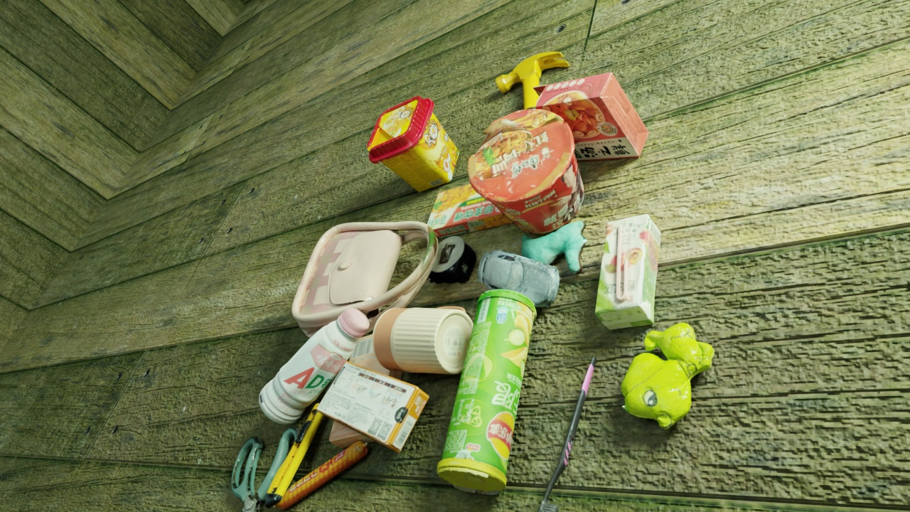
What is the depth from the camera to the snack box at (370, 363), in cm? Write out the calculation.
Edge pixels: (372, 339), (329, 437)
True size parallel to the image plane ≈ 14.4 cm
Apparent size = sqrt((372 - 329)^2 + (437 - 339)^2) = 107 px
Focal length ≈ 650 px
Depth = focal length * true size / apparent size = 650 * 14.4 / 107 = 87.5 cm
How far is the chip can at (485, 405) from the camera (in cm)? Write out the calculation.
Edge pixels: (516, 292), (467, 492)
True size parallel to the image plane ≈ 22.5 cm
Apparent size = sqrt((516 - 467)^2 + (492 - 292)^2) = 206 px
Depth = focal length * true size / apparent size = 650 * 22.5 / 206 = 71.0 cm
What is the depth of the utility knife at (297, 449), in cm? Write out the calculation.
Edge pixels: (318, 403), (266, 506)
True size parallel to the image plane ≈ 15.7 cm
Apparent size = sqrt((318 - 266)^2 + (506 - 403)^2) = 115 px
Depth = focal length * true size / apparent size = 650 * 15.7 / 115 = 88.7 cm
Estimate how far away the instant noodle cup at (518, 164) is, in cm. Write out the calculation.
Edge pixels: (529, 108), (529, 233)
True size parallel to the image plane ≈ 16.0 cm
Apparent size = 233 - 108 = 125 px
Depth = focal length * true size / apparent size = 650 * 16.0 / 125 = 83.2 cm
